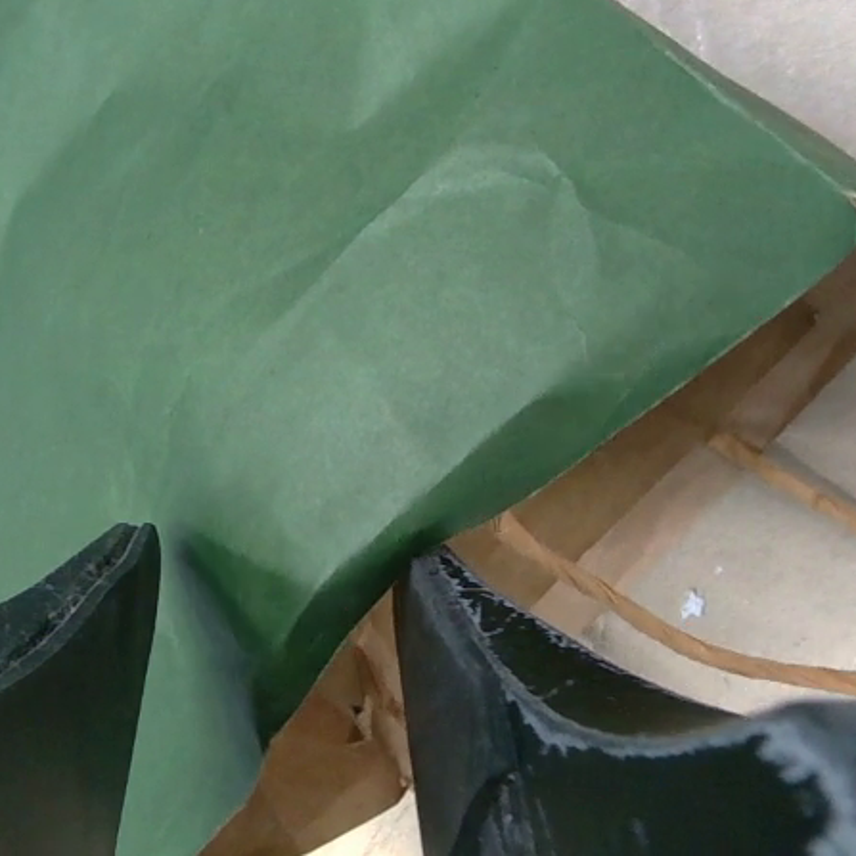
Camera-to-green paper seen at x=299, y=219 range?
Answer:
150 mm.
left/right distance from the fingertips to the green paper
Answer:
Right: 5 mm.
